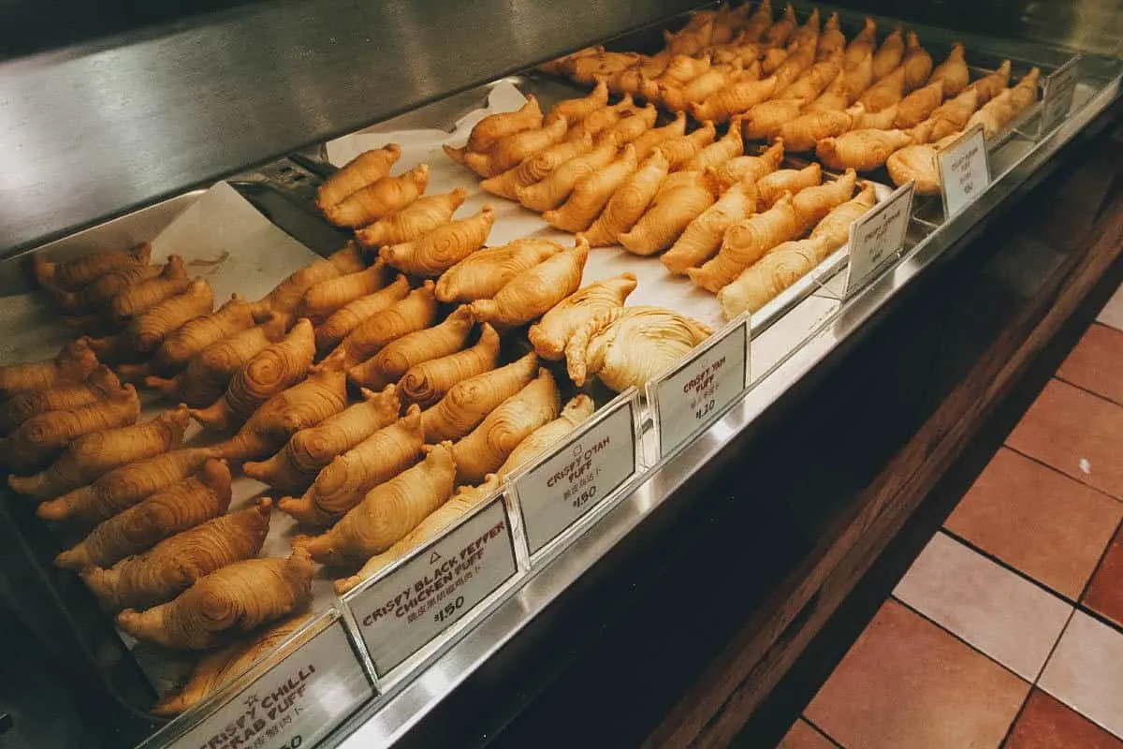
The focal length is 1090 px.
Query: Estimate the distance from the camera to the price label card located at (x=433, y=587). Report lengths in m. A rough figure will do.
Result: It's about 0.55 m away.
